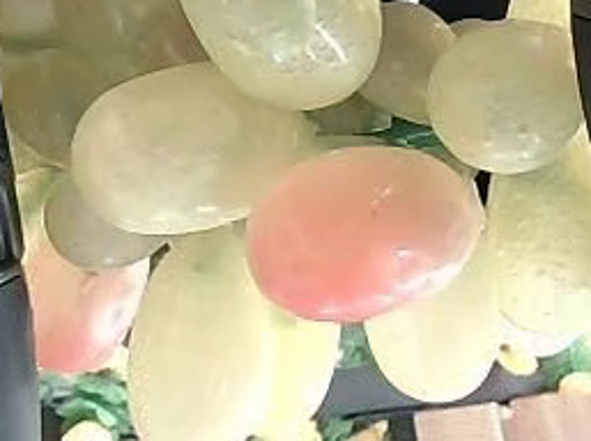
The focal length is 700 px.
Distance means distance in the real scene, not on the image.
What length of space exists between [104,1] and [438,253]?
0.171 feet

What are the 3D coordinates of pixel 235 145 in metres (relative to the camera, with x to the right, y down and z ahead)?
(-0.008, -0.010, 0.089)

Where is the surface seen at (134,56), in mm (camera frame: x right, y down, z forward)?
(-22, -22, 93)

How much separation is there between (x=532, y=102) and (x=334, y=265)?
0.106 feet

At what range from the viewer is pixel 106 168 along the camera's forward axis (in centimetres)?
8.9

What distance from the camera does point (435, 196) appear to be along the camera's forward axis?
0.277 ft

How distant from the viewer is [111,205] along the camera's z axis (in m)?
0.090

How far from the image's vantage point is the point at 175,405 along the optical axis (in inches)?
4.36

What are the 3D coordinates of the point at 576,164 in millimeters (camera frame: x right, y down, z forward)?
(37, -8, 93)

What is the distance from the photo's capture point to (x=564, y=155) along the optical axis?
0.301ft

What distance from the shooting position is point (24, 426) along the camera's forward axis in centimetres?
9.2

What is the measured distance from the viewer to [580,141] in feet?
0.301

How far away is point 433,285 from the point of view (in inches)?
3.31

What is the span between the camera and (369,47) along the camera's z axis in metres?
0.085

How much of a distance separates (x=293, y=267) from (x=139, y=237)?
22mm

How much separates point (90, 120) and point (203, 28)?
0.019m

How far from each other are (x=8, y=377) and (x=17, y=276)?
0.46 inches

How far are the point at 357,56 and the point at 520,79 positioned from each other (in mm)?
21
